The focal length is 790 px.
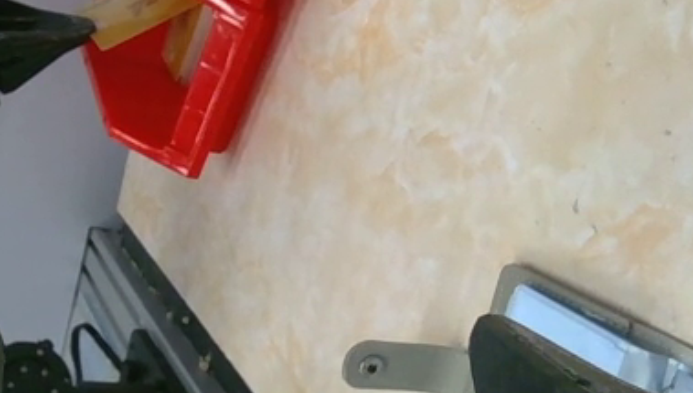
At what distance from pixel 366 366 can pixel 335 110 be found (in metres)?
0.164

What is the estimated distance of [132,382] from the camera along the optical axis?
0.590m

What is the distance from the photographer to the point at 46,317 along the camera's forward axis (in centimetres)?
80.7

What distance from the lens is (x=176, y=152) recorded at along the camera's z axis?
520 mm

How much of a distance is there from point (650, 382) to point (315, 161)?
23.8cm

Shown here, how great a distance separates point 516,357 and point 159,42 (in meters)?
0.547

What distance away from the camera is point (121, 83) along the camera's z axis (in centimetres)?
57.8

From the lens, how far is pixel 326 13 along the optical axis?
45.5 cm

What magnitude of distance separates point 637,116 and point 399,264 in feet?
0.430

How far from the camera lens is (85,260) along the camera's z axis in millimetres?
805

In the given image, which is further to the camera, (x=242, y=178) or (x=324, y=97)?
(x=242, y=178)

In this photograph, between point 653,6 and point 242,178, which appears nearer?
point 653,6

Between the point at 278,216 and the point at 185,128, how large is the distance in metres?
0.097

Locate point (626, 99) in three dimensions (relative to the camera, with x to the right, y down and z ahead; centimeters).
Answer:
(9.2, -3.2, 27.7)

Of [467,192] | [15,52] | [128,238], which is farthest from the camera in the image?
[128,238]

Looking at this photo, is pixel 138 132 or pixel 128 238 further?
pixel 128 238

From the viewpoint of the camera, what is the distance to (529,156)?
30.9 cm

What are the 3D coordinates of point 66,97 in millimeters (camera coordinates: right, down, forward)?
(-273, -96, 747)

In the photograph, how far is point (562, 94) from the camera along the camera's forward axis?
0.985ft

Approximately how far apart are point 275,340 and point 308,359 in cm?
3.9

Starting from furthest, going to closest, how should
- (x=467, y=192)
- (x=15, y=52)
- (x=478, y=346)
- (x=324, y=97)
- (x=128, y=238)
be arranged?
(x=128, y=238), (x=15, y=52), (x=324, y=97), (x=467, y=192), (x=478, y=346)

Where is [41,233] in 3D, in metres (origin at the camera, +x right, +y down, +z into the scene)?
(-0.312, 0.037, 0.777)

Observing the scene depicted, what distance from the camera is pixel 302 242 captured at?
0.440m
